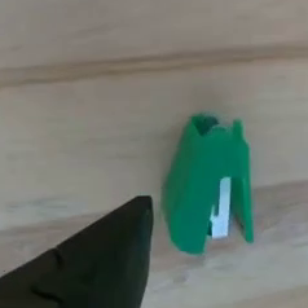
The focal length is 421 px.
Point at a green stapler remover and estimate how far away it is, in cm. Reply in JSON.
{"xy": [211, 201], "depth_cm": 12.1}
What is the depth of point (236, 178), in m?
0.123
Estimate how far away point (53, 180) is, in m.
0.125
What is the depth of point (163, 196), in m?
0.135
